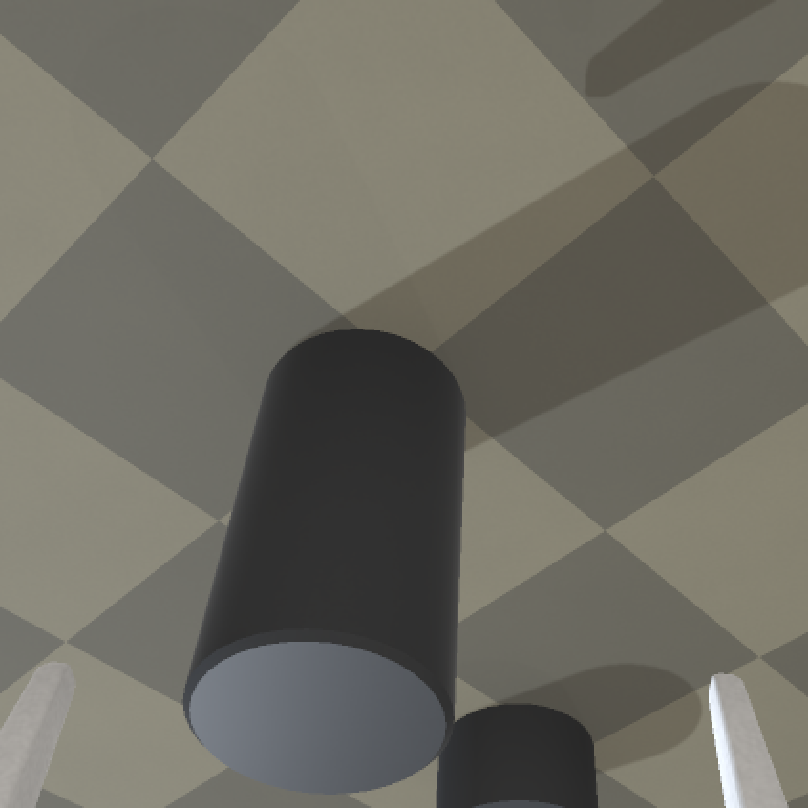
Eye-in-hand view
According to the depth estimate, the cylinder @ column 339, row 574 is 13.3 cm from the camera.
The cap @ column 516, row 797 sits 10.4 cm from the gripper's fingertips.
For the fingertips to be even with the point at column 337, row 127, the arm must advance 6.6 cm.
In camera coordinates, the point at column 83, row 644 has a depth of 22.4 cm.
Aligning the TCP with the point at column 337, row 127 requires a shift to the left.
